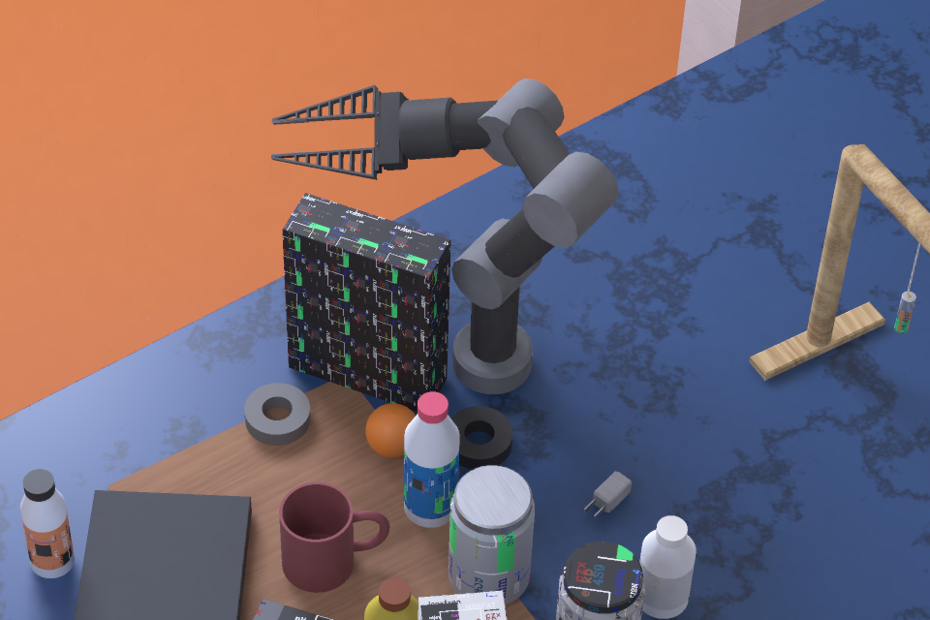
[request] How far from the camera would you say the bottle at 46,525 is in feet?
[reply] 8.1 feet
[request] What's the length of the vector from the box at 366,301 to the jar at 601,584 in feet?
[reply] 1.3 feet
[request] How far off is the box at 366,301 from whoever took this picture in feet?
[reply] 8.5 feet
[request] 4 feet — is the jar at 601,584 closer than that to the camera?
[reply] no
